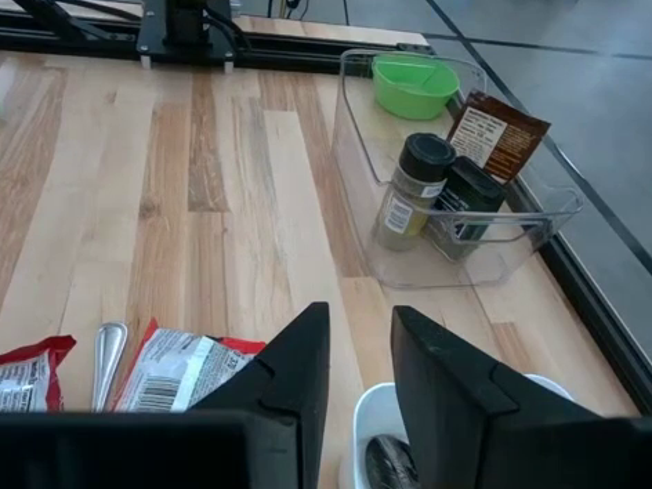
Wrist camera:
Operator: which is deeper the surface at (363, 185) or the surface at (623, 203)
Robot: surface at (623, 203)
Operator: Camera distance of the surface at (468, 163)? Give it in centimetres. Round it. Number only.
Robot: 41
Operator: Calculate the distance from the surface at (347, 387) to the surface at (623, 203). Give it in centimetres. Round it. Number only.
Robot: 241
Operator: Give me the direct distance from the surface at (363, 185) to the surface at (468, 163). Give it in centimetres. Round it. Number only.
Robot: 13
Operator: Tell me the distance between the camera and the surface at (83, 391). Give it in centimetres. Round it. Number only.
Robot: 30
